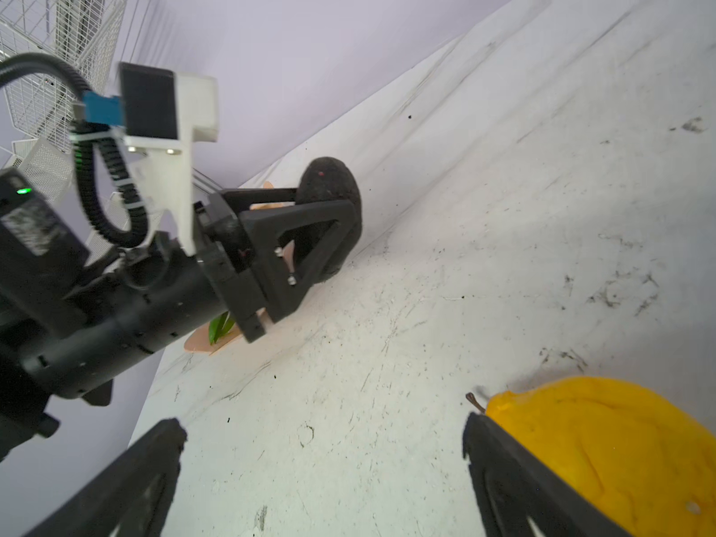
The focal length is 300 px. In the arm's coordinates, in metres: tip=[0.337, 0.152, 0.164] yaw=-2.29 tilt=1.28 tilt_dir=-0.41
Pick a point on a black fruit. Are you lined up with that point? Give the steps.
Black fruit: at (327, 185)
Going straight down, the gripper lands at: (501, 479)
Offset right in the image ≈ -0.017 m
Offset up in the image ≈ 0.156 m
Image right, in the arm's axes = (cos(yaw), sin(yaw)) = (cos(-2.29), sin(-2.29)) = (-0.659, -0.752)
Image up, in the arm's axes = (-sin(yaw), cos(yaw)) = (0.752, -0.659)
Move = offset right × image right + offset up × image up = -0.017 × (-0.659, -0.752) + 0.156 × (0.752, -0.659) = (0.129, -0.090) m
Goal = tip + move = (0.337, 0.152) + (0.129, -0.090) = (0.466, 0.062) m
Distance to move = √(0.129² + (-0.090)²) = 0.157 m
Lined up (within 0.02 m)? 0.157 ≥ 0.02, so no
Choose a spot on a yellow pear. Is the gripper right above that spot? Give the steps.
Yellow pear: at (621, 456)
Going straight down, the gripper lands at: (501, 479)
Offset right in the image ≈ 0.063 m
Offset up in the image ≈ -0.002 m
Image right, in the arm's axes = (cos(yaw), sin(yaw)) = (cos(-2.29), sin(-2.29)) = (-0.659, -0.752)
Image up, in the arm's axes = (-sin(yaw), cos(yaw)) = (0.752, -0.659)
Move = offset right × image right + offset up × image up = 0.063 × (-0.659, -0.752) + (-0.002) × (0.752, -0.659) = (-0.043, -0.046) m
Goal = tip + move = (0.337, 0.152) + (-0.043, -0.046) = (0.294, 0.106) m
Distance to move = √((-0.043)² + (-0.046)²) = 0.063 m
Lined up (within 0.02 m)? 0.063 ≥ 0.02, so no
